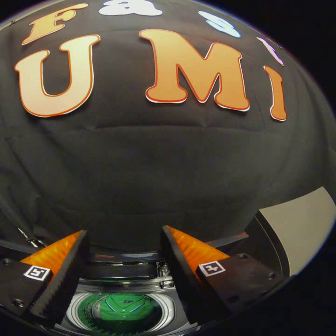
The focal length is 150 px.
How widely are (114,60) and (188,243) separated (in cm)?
51.6

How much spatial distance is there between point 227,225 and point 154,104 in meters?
0.778

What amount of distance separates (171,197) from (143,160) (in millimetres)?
213

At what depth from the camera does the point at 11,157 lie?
36.4 cm

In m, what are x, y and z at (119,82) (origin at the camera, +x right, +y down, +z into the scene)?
(-0.121, -0.295, 0.361)

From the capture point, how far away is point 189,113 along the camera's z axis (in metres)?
0.453

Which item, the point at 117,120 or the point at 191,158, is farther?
the point at 191,158

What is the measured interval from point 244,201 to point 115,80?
0.807 metres

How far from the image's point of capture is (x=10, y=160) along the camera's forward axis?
1.193 feet

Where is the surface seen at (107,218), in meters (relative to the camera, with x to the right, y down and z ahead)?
(-0.251, 0.256, 0.588)

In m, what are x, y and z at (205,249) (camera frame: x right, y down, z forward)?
(0.036, 0.074, 0.104)

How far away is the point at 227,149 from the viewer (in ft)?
1.775

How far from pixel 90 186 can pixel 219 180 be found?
517 millimetres

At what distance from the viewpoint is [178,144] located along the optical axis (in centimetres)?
49.7

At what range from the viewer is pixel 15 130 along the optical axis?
0.329 m

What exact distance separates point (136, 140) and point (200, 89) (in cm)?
29.2

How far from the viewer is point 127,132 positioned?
1.460 ft

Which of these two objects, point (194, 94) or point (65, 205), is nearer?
point (194, 94)

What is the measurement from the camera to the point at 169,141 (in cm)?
48.6

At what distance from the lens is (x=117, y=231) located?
0.632 metres
